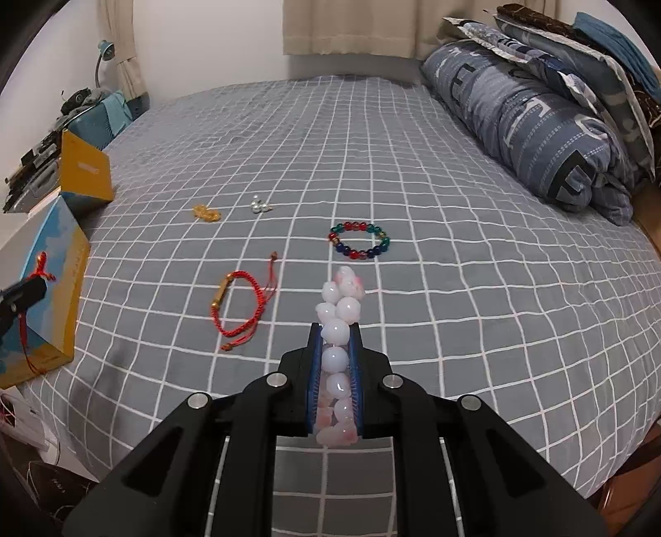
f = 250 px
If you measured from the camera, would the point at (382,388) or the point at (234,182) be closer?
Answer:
point at (382,388)
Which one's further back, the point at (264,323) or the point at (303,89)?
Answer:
point at (303,89)
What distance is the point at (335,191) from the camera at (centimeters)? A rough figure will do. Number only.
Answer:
37
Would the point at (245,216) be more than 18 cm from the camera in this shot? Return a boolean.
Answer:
true
